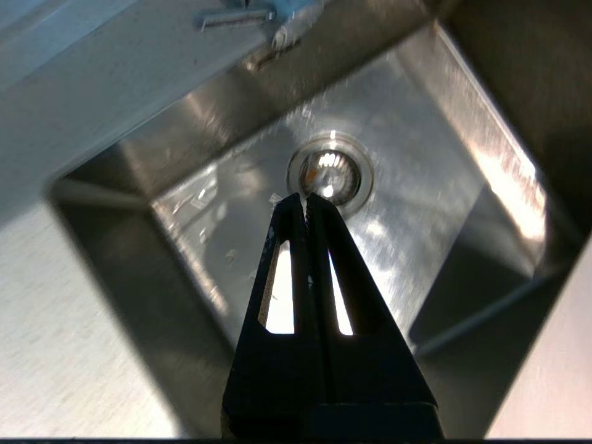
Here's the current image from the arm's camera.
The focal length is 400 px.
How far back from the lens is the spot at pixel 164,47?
about 0.38 meters
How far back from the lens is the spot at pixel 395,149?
about 0.59 meters
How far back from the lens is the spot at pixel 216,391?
about 0.44 meters
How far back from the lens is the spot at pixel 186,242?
about 0.58 meters
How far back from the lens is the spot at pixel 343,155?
about 0.59 meters
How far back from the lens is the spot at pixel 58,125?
about 0.38 meters
